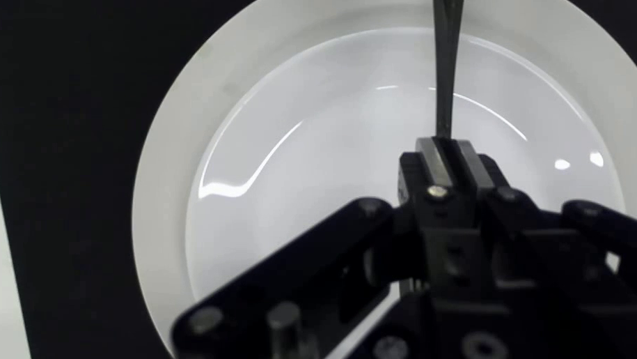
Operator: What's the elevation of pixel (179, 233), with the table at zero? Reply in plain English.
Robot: Pixel (179, 233) is 0.024 metres above the table.
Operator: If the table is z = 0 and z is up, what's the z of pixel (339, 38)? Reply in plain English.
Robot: Relative to the table, the height of pixel (339, 38) is 0.020 metres.
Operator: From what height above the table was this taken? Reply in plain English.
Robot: The lens's height over the table is 0.240 metres.
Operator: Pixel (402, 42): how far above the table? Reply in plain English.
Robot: Pixel (402, 42) is 0.021 metres above the table.
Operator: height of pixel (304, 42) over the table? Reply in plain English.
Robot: Measured up from the table, pixel (304, 42) is at 0.020 metres.
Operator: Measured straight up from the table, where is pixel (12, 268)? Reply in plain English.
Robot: Measured up from the table, pixel (12, 268) is at 0.000 metres.
